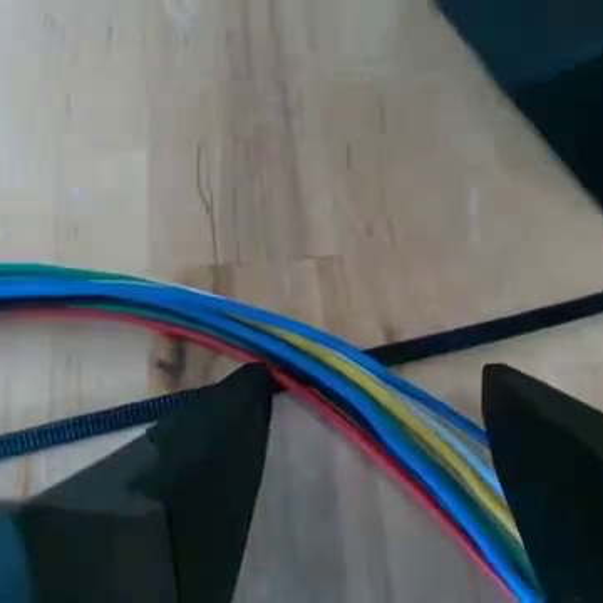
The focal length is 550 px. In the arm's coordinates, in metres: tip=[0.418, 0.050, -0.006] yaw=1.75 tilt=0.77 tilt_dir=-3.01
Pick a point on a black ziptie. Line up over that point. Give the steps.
Black ziptie: at (602, 302)
Where the gripper would land: (380, 395)
Gap right in the image ~ 0.054 m
Gap up in the image ~ 0.024 m
Image right, in the arm's axes = (cos(yaw), sin(yaw)) = (cos(1.75), sin(1.75)) = (-0.178, 0.984)
Image up, in the arm's axes = (-sin(yaw), cos(yaw)) = (-0.984, -0.178)
Move = gap right * image right + gap up * image up = 0.054 * (-0.178, 0.984) + 0.024 * (-0.984, -0.178) = (-0.033, 0.049) m
New position = tip + move = (0.418, 0.050) + (-0.033, 0.049) = (0.385, 0.099) m
Distance to move = sqrt((-0.033)**2 + 0.049**2) = 0.059 m
Lined up already (within 0.02 m)? 0.059 >= 0.02, so no
